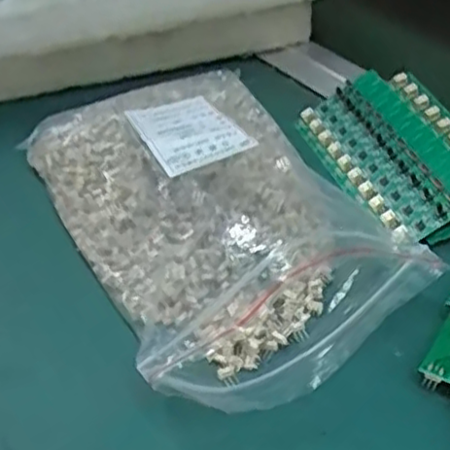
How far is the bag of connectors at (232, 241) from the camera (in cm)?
38.3
